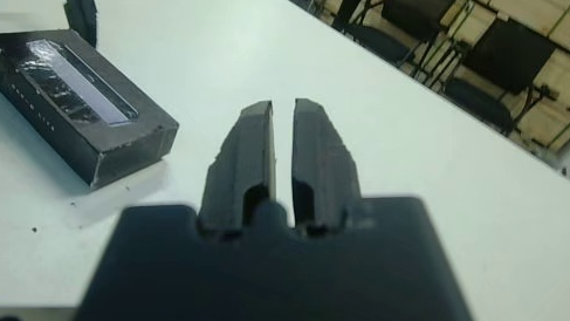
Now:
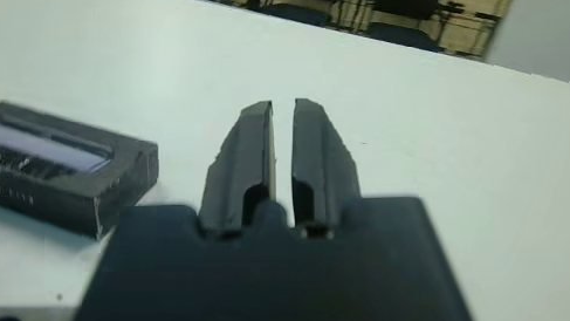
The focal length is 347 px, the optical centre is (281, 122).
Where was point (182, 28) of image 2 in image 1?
[259, 19]
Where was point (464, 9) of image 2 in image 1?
[557, 99]
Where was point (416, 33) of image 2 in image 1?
[496, 103]
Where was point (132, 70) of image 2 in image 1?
[196, 44]
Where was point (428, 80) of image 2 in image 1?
[480, 158]
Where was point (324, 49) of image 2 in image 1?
[386, 87]
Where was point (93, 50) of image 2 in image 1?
[171, 13]
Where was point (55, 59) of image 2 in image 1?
[136, 9]
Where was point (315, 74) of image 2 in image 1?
[365, 109]
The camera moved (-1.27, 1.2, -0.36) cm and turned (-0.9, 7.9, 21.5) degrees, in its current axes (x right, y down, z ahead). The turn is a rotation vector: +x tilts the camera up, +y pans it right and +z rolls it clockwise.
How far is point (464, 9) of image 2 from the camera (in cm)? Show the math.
Match in image 1: (557, 99)
Lens distortion: small
With the camera's turn undone = (557, 99) rotated by (0.9, -7.9, -21.5) degrees = (463, 13)
Shift in y = 13 - 9 = 4 px, too small to triangulate
Depth by eye ≈ 241.1 cm
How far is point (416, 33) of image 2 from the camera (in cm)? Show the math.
Match in image 1: (496, 103)
Lens distortion: small
With the camera's turn undone = (496, 103) rotated by (0.9, -7.9, -21.5) degrees = (415, 35)
Shift in y = 35 - 33 = 2 px, too small to triangulate
Depth by eye ≈ 236.0 cm
